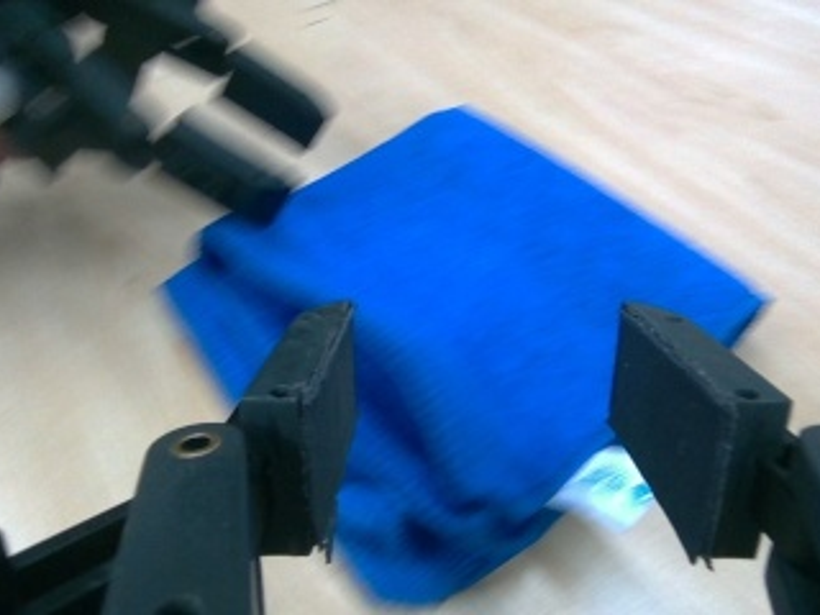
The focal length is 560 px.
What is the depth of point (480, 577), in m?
0.14
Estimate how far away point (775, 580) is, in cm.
6.6
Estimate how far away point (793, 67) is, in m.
0.30
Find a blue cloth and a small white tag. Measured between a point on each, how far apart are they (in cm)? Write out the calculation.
Blue cloth: pixel (488, 260), depth ≈ 19.7 cm
Small white tag: pixel (606, 493), depth ≈ 13.0 cm
Difference across the image ≈ 6.4 cm
Depth difference = 19.7 - 13.0 = 6.7 cm
Straight-line distance = sqrt(difference across the image^2 + depth difference^2) = sqrt(6.4^2 + 6.7^2) = 9.3 cm
